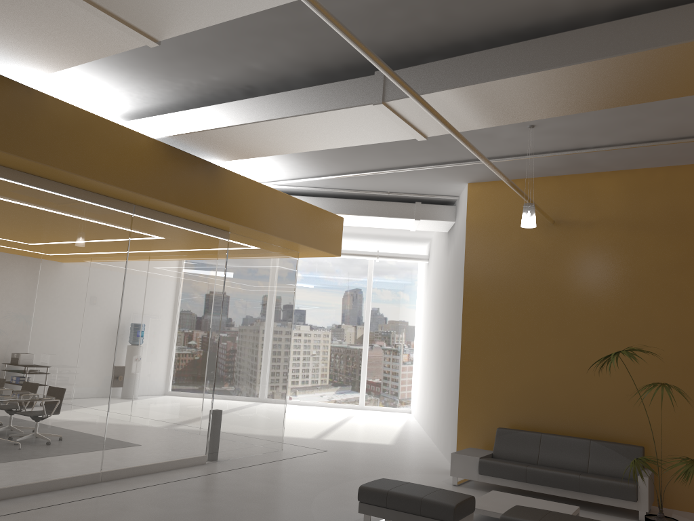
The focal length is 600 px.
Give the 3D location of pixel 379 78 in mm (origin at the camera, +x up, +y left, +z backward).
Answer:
(1707, -308, -5637)

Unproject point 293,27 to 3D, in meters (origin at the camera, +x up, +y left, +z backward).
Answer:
(2.06, 0.47, -5.33)

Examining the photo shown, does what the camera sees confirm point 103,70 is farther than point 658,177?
No

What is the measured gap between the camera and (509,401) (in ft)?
29.1

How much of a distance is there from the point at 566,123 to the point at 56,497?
693cm

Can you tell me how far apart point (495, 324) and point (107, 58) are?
6.37 m

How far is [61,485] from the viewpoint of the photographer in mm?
6508

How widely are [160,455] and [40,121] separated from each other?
4.31 meters

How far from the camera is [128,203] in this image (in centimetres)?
731

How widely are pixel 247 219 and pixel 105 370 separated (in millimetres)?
2731

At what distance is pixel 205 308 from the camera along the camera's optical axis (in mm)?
8391

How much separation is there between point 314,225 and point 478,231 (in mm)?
2626

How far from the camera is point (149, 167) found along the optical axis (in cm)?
696

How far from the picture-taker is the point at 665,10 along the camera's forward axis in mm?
4428

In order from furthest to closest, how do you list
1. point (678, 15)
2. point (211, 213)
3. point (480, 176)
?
point (480, 176), point (211, 213), point (678, 15)

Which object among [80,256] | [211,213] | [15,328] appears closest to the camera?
[15,328]

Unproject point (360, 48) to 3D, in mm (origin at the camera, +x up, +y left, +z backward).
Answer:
(1451, -95, -4118)

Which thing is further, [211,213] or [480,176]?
[480,176]

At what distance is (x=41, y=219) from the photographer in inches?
251

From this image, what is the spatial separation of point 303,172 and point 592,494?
617cm

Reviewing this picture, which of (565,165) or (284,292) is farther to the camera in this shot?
(284,292)

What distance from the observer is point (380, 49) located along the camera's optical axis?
18.4 ft

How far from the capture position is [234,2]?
4288 mm
